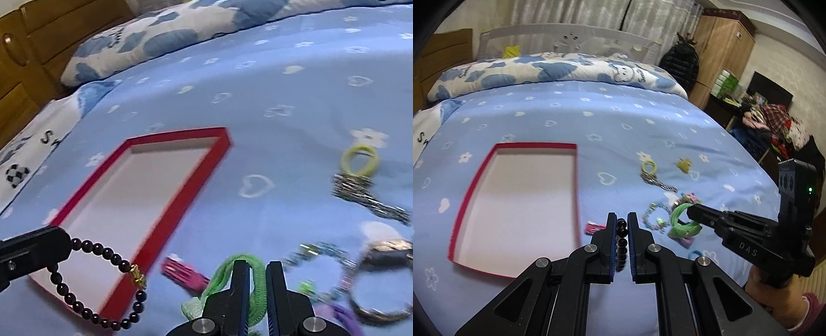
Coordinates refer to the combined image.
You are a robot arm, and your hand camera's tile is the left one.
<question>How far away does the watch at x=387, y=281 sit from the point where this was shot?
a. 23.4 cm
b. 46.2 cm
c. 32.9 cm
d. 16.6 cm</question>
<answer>d</answer>
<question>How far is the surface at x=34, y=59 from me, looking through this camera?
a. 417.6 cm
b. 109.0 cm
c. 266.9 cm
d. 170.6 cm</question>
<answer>b</answer>
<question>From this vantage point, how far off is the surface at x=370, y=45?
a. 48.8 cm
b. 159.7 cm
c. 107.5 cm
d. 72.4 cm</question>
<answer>a</answer>
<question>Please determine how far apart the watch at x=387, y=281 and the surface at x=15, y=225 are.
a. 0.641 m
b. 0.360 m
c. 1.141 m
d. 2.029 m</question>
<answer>a</answer>
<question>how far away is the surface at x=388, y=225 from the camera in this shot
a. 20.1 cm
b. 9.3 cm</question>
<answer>a</answer>
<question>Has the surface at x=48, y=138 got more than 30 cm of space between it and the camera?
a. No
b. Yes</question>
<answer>b</answer>
